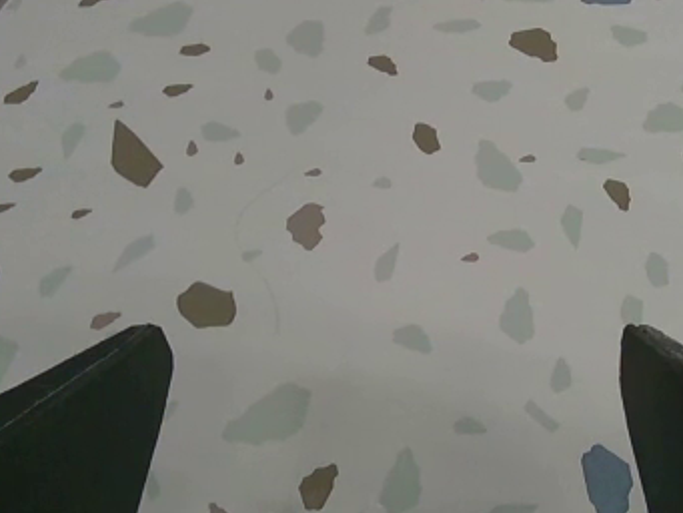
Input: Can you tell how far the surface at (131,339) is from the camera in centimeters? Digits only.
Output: 14.1
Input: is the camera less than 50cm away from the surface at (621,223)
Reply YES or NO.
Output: YES
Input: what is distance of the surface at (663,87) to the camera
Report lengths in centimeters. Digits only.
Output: 25.6
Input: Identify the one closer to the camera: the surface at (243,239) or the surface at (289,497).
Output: surface at (289,497)
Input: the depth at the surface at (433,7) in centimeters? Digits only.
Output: 29.1
